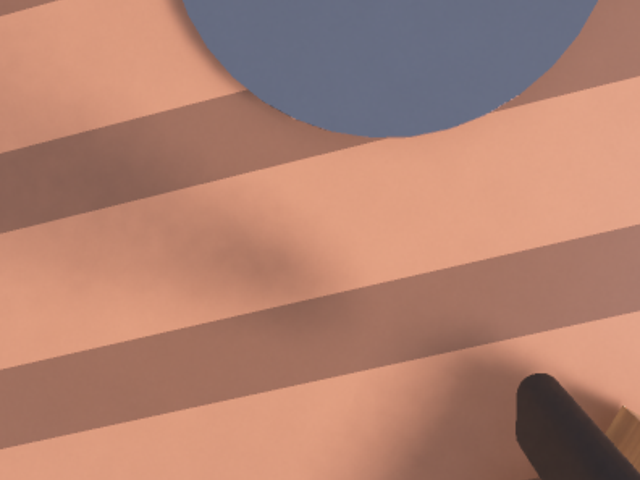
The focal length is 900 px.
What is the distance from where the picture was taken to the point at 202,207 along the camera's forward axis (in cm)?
20.4

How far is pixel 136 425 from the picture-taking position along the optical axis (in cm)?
20.7

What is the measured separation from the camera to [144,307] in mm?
206

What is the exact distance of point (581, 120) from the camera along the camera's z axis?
0.196m

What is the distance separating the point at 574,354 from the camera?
0.198m

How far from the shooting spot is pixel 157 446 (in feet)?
0.679

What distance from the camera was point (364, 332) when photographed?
0.202 m

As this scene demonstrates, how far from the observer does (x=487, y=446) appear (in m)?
0.201
